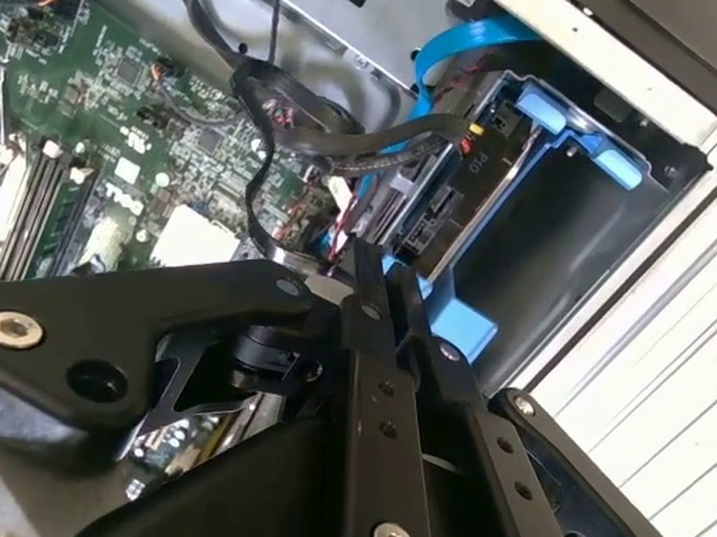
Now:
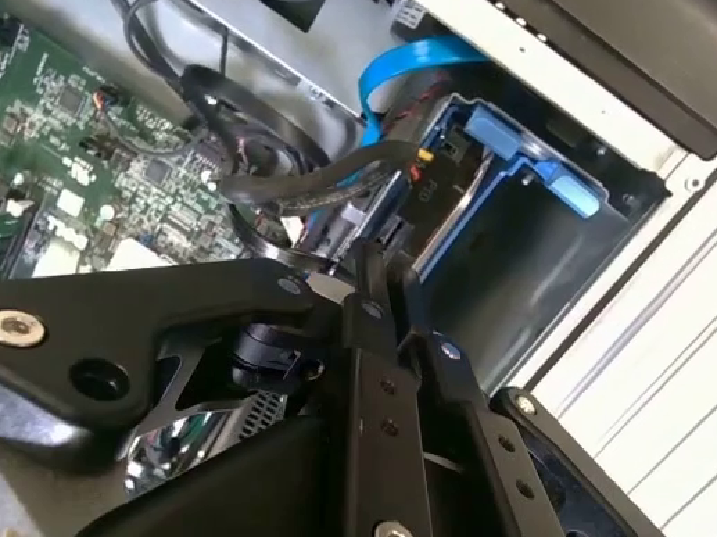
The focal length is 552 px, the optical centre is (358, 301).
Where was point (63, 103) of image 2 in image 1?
[121, 74]
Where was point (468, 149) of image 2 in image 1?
[517, 123]
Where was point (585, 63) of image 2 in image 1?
[635, 41]
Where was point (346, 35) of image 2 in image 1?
[399, 10]
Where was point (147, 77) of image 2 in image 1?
[201, 48]
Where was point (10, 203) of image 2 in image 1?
[73, 170]
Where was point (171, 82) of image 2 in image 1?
[223, 53]
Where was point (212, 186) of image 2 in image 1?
[262, 154]
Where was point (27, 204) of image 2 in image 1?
[88, 172]
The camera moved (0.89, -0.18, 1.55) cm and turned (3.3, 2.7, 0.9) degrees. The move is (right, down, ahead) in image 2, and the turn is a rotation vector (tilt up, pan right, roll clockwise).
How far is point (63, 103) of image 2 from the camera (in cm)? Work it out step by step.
Same point in image 1: (121, 74)
Lens distortion: small
Without the rotation = (121, 74) rotated by (-3.3, -2.7, -0.9) degrees = (92, 110)
Shift in x = 92 - 63 = 29 px
Pixels from centre = 92 - 358 = -266 px
Depth = (focal length * move right - pixels from centre * move ahead) / shift = (552 * 0.89 - (-266) * 1.55) / 29 = (491.28 - (-412.3)) / 29 = 903.58 / 29 = 31.2 cm
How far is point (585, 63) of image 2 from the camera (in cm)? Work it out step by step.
Same point in image 1: (635, 41)
Lens distortion: small
Without the rotation = (635, 41) rotated by (-3.3, -2.7, -0.9) degrees = (593, 80)
Shift in y = 80 - 63 = 17 px
Pixels from centre = 80 - 301 = -221 px
Depth = (focal length * move down - pixels from centre * move ahead) / shift = (552 * (-0.18) - (-221) * 1.55) / 17 = (-99.36 - (-342.55)) / 17 = 243.19 / 17 = 14.3 cm
